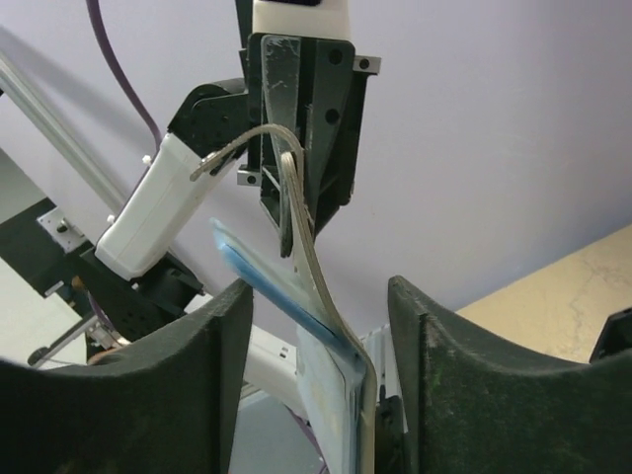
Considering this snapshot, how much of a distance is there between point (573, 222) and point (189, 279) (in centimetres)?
61.2

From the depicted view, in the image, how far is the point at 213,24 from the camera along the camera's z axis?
592mm

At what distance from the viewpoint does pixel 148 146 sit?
691 mm

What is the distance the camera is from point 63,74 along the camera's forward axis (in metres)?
0.664

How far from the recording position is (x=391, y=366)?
26.65 inches

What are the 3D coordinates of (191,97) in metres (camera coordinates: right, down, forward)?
(-0.107, -0.118, 0.313)

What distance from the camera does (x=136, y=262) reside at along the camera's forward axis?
0.412 m

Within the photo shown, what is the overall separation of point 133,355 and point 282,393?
0.410 m

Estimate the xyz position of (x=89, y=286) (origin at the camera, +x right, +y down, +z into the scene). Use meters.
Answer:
(-0.257, 0.049, 0.423)

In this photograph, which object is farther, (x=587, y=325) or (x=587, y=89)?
(x=587, y=89)

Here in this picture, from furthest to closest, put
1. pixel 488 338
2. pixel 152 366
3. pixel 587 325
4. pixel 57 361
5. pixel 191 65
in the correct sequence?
1. pixel 57 361
2. pixel 191 65
3. pixel 587 325
4. pixel 488 338
5. pixel 152 366

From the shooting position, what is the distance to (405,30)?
0.570m

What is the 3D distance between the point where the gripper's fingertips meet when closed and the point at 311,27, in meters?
0.163

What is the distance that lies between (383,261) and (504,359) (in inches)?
25.91

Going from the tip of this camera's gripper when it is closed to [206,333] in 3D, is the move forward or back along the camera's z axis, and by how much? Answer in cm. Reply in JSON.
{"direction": "back", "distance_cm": 5.8}

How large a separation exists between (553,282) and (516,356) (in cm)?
61.9

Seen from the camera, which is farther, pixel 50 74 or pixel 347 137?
pixel 50 74

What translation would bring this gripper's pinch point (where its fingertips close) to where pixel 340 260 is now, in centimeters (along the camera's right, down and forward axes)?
(3.4, 1.8, 58.6)

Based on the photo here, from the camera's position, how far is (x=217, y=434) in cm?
9.8

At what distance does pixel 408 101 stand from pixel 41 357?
3.757ft

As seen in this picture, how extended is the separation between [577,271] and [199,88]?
0.584 metres

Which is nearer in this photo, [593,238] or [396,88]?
[396,88]

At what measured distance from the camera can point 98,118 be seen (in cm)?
68.6

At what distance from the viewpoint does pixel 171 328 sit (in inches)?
3.73

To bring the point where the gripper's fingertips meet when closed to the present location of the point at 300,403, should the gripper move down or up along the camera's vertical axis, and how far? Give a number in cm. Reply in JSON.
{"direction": "down", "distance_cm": 17.2}

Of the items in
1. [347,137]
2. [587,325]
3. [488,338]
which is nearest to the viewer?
[488,338]

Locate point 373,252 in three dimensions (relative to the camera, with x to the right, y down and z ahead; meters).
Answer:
(0.095, 0.019, 0.719)
